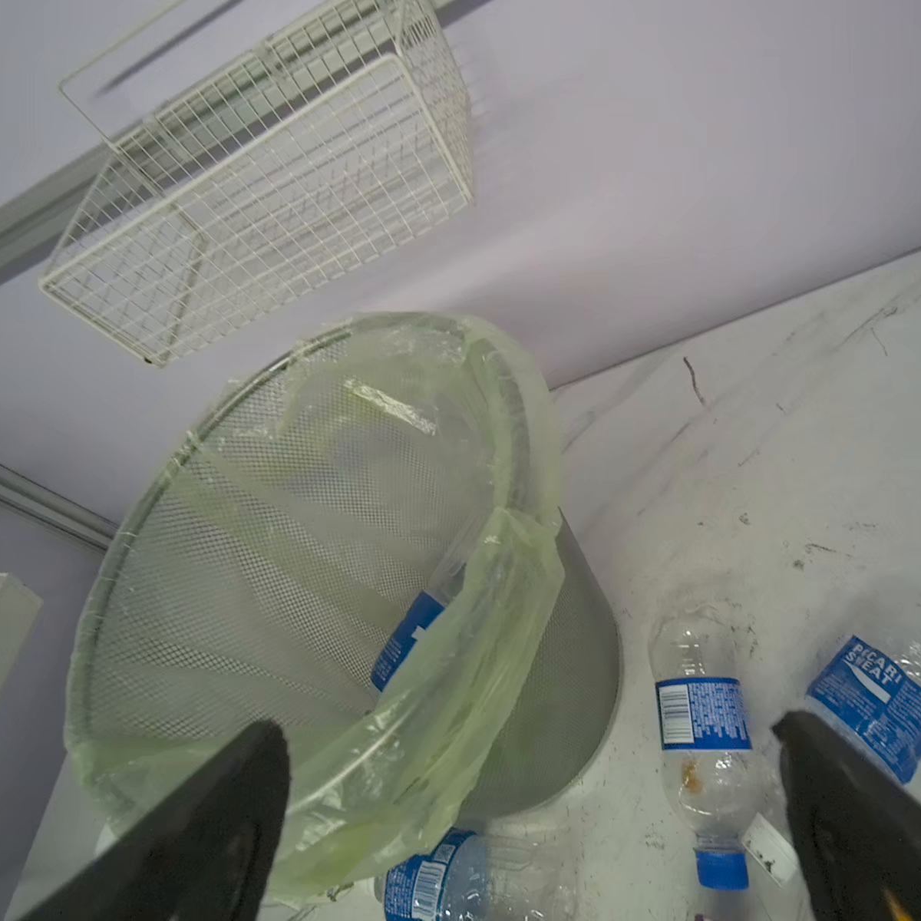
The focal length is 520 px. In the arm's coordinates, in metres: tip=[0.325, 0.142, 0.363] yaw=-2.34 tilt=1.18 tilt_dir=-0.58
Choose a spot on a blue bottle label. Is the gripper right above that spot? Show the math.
Blue bottle label: pixel (865, 688)
Going straight down, the gripper lands at: (733, 840)
Gap right in the picture: about 0.096 m
Gap up in the picture: about 0.066 m
Picture right, in the arm's axes = (cos(yaw), sin(yaw)) = (cos(-2.34), sin(-2.34)) = (-0.696, -0.718)
Picture up, in the arm's axes = (-sin(yaw), cos(yaw)) = (0.718, -0.696)
Move = gap right * picture right + gap up * picture up = 0.096 * (-0.696, -0.718) + 0.066 * (0.718, -0.696) = (-0.019, -0.115) m
New position = tip + move = (0.325, 0.142) + (-0.019, -0.115) = (0.306, 0.027) m
Distance to move = sqrt((-0.019)^2 + (-0.115)^2) = 0.117 m
Lined up (within 0.02 m)? 0.117 >= 0.02, so no
